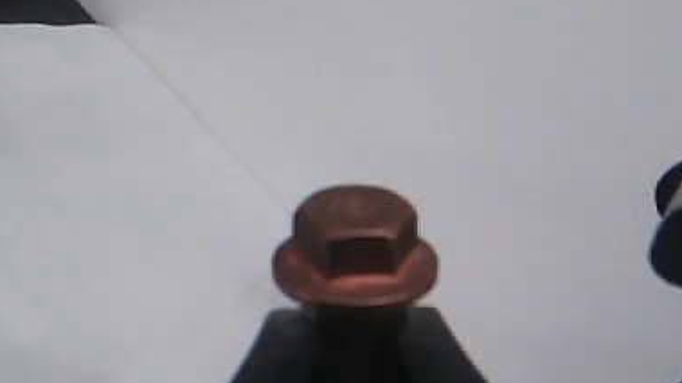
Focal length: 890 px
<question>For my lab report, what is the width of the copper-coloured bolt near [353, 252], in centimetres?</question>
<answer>1.8 cm</answer>
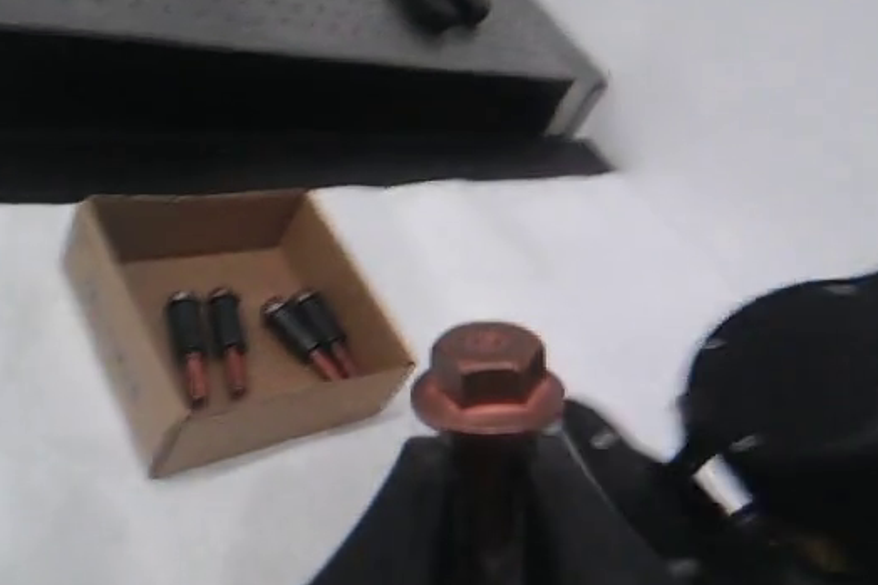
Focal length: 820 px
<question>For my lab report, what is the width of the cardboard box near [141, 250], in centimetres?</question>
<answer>15.1 cm</answer>
